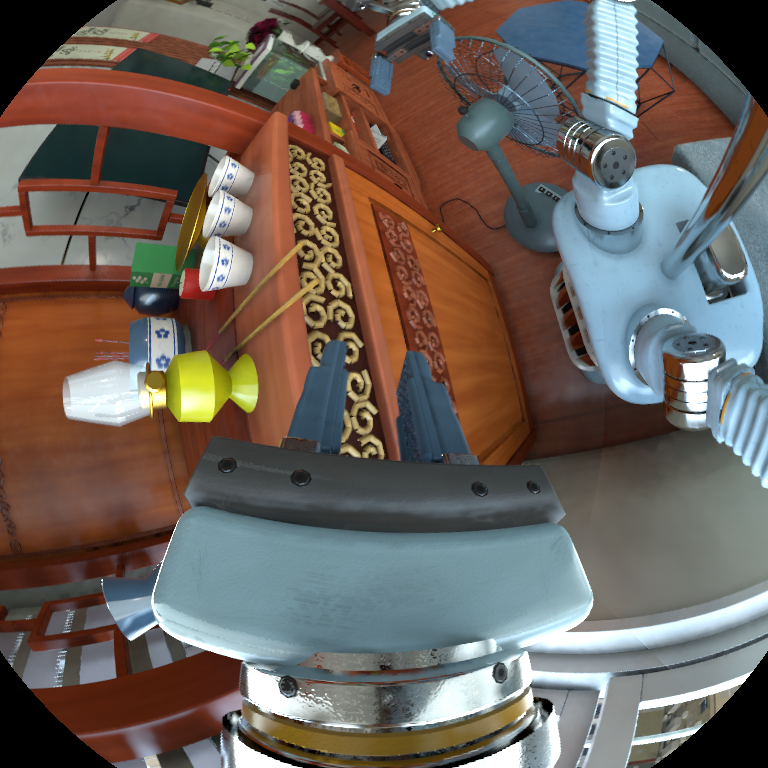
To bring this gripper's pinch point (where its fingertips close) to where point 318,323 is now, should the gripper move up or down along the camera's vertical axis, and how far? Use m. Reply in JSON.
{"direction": "up", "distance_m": 0.054}

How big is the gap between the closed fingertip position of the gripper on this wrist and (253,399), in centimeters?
15.4

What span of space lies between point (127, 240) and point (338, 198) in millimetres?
735

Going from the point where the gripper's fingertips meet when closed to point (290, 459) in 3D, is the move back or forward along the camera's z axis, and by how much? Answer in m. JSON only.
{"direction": "back", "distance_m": 0.091}

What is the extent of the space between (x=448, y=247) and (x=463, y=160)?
0.861 m

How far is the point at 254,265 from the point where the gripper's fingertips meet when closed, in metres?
0.190

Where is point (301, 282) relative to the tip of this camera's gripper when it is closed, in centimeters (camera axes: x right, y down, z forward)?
(-8.2, -10.0, 12.5)

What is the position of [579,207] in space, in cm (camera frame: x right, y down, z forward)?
(39.0, -35.2, 38.8)

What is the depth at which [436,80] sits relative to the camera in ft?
3.374

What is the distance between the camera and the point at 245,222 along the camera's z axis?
0.251m

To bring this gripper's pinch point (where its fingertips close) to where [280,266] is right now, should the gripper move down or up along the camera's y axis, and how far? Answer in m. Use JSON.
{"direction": "up", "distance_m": 0.089}

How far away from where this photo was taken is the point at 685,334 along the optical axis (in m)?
0.247

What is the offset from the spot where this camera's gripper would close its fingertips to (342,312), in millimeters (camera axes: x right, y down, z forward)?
(-42, -74, 161)

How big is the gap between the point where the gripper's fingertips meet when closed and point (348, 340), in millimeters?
175

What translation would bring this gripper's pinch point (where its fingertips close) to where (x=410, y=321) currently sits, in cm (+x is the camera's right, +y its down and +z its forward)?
(4.7, -8.8, 27.2)

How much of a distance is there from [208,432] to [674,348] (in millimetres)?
703

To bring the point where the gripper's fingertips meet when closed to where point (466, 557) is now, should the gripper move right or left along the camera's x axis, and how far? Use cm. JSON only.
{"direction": "right", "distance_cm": 2.3}

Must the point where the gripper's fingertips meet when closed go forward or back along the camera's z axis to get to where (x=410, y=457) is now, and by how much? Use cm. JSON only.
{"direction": "back", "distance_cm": 4.1}

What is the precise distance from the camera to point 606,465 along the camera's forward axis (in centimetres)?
66.4

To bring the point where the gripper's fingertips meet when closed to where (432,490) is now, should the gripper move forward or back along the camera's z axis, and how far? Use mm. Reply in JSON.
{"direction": "back", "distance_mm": 91}
